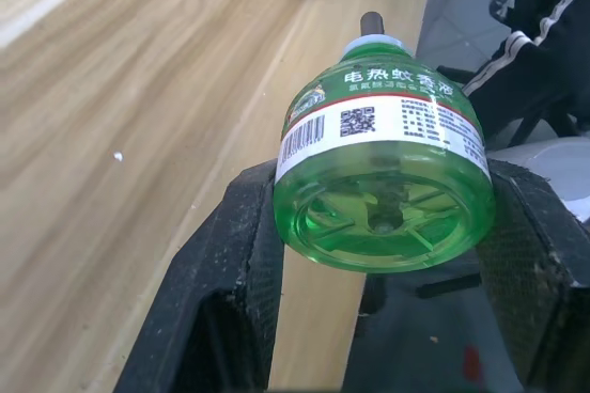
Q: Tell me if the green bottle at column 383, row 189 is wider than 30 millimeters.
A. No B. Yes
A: B.
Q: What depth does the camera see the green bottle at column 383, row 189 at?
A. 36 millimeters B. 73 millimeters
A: B.
